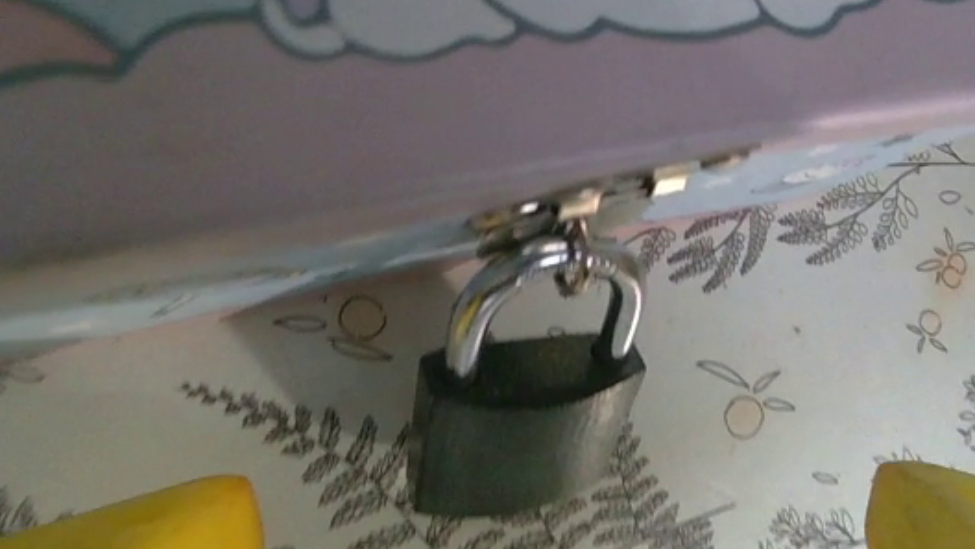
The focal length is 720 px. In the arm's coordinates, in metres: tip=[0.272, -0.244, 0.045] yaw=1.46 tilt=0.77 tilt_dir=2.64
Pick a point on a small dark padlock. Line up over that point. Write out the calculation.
Small dark padlock: at (525, 418)
Where the gripper would land: (538, 499)
Offset right in the picture ≈ -0.005 m
Offset up in the picture ≈ 0.011 m
Picture right, in the arm's axes = (cos(yaw), sin(yaw)) = (cos(1.46), sin(1.46)) = (0.111, 0.994)
Picture up, in the arm's axes = (-sin(yaw), cos(yaw)) = (-0.994, 0.111)
Move = offset right * picture right + offset up * picture up = -0.005 * (0.111, 0.994) + 0.011 * (-0.994, 0.111) = (-0.011, -0.004) m
New position = tip + move = (0.272, -0.244) + (-0.011, -0.004) = (0.261, -0.248) m
Distance to move = sqrt((-0.011)^2 + (-0.004)^2) = 0.012 m
Lined up to begin with (within 0.02 m)? 0.012 < 0.02, so yes
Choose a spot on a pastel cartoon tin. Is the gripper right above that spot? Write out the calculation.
Pastel cartoon tin: at (506, 115)
Where the gripper would land: (538, 499)
Offset right in the picture ≈ -0.022 m
Offset up in the picture ≈ 0.033 m
Picture right, in the arm's axes = (cos(yaw), sin(yaw)) = (cos(1.46), sin(1.46)) = (0.111, 0.994)
Picture up, in the arm's axes = (-sin(yaw), cos(yaw)) = (-0.994, 0.111)
Move = offset right * picture right + offset up * picture up = -0.022 * (0.111, 0.994) + 0.033 * (-0.994, 0.111) = (-0.035, -0.018) m
New position = tip + move = (0.272, -0.244) + (-0.035, -0.018) = (0.237, -0.262) m
Distance to move = sqrt((-0.035)^2 + (-0.018)^2) = 0.039 m
Lined up (within 0.02 m)? 0.039 >= 0.02, so no
